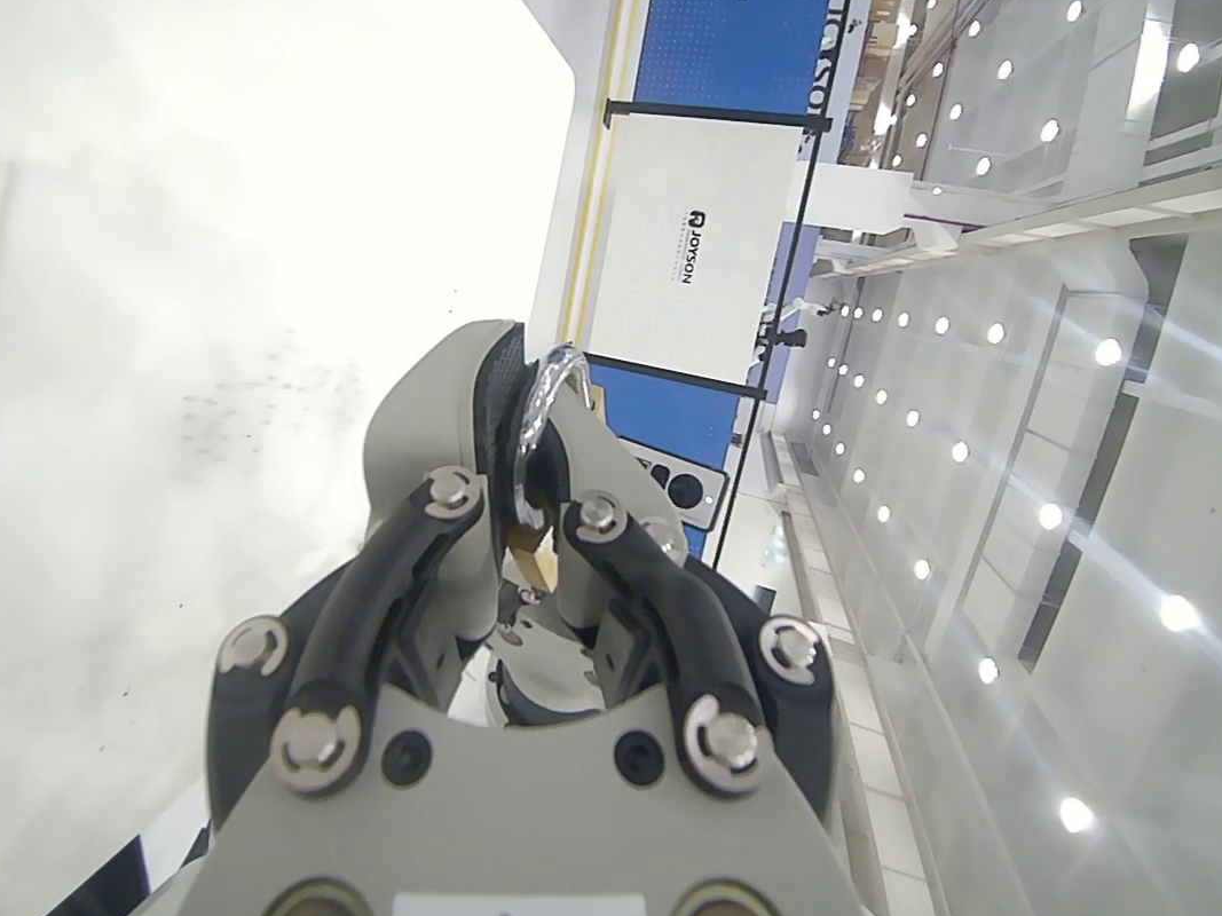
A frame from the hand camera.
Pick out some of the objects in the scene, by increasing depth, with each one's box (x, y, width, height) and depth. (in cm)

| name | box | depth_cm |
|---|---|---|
| blue partition panel | [591, 362, 149, 193] | 319.0 |
| ceiling light | [1058, 797, 38, 38] | 340.7 |

